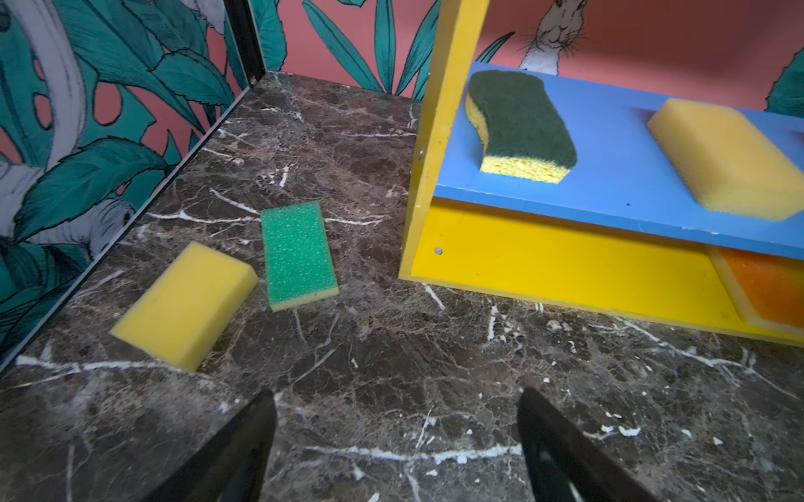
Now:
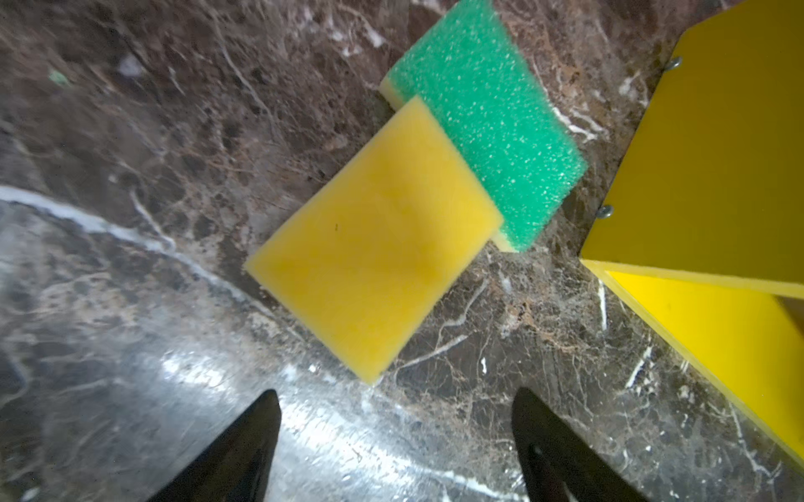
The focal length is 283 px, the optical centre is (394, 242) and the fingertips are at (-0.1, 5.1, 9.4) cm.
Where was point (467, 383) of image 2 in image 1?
[345, 378]
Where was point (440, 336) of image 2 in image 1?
[316, 355]
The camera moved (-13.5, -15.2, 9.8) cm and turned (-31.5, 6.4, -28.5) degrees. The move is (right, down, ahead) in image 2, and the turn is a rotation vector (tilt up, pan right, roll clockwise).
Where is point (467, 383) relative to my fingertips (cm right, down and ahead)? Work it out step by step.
Same point in image 1: (345, 378)
Lens distortion: small
Without the rotation = (345, 378) rotated by (31.5, -6.4, 28.5) degrees = (297, 175)
Disparity in y = 175 − 383 = -208 px
Pixels from centre = 175 − 242 = -67 px
Depth = (focal length × move down − pixels from centre × move ahead) / disparity = (283 × (-15.2) − (-67) × 9.8) / (-208) = (-4301.6 − (-656.6)) / (-208) = -3645 / (-208) = 17.5 cm
Right of the camera ≈ 4.5 cm
Down from the camera ≈ 8.2 cm
Offset = (right, down, depth) − fingertips = (4.5, 8.2, 17.5) − (-0.1, 5.1, 9.4) = (4.6, 3.1, 8.1) cm
Between the fingers? no
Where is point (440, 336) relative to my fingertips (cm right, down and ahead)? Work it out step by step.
Same point in image 1: (316, 355)
Lens distortion: small
Without the rotation = (316, 355) rotated by (31.5, -6.4, 28.5) degrees = (277, 141)
Disparity in y = 141 − 336 = -195 px
Pixels from centre = 141 − 242 = -101 px
Depth = (focal length × move down − pixels from centre × move ahead) / disparity = (283 × (-15.2) − (-101) × 9.8) / (-195) = (-4301.6 − (-989.8)) / (-195) = -3311.8 / (-195) = 17.0 cm
Right of the camera ≈ 2.8 cm
Down from the camera ≈ 5.3 cm
Offset = (right, down, depth) − fingertips = (2.8, 5.3, 17.0) − (-0.1, 5.1, 9.4) = (2.9, 0.2, 7.6) cm
Between the fingers? no
